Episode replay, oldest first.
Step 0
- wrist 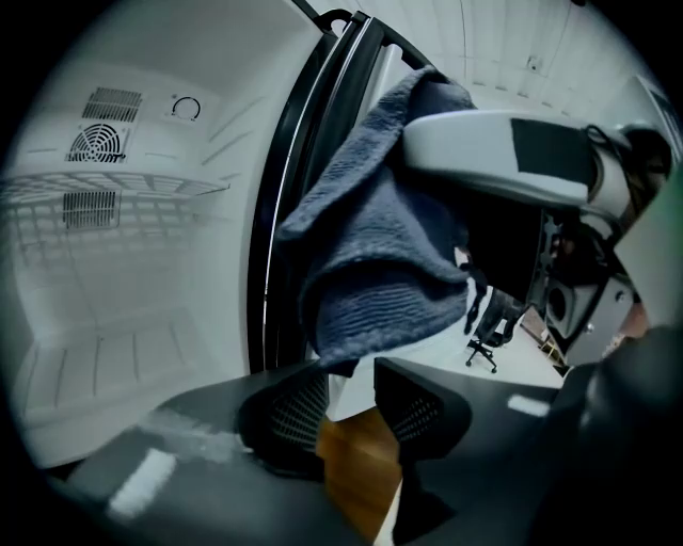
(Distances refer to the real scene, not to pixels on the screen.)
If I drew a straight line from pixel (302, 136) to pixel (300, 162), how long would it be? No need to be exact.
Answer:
About 2 cm.
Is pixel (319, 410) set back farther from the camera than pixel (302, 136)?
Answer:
No.
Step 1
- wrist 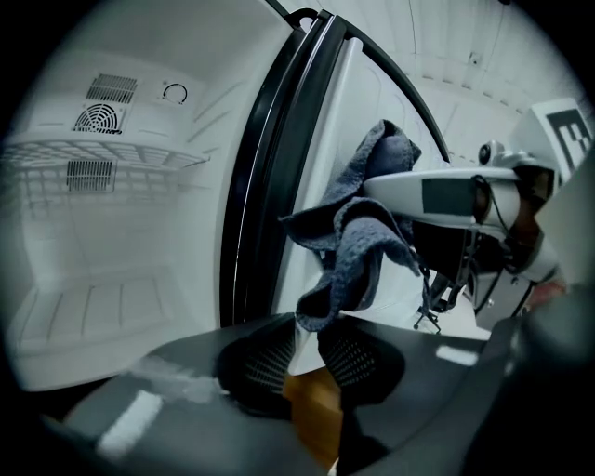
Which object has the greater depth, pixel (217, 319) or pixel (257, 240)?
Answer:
Pixel (217, 319).
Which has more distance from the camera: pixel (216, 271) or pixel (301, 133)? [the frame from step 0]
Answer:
Pixel (216, 271).
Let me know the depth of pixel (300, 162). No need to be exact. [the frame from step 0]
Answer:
About 10 cm.
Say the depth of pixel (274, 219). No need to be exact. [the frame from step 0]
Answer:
About 11 cm.
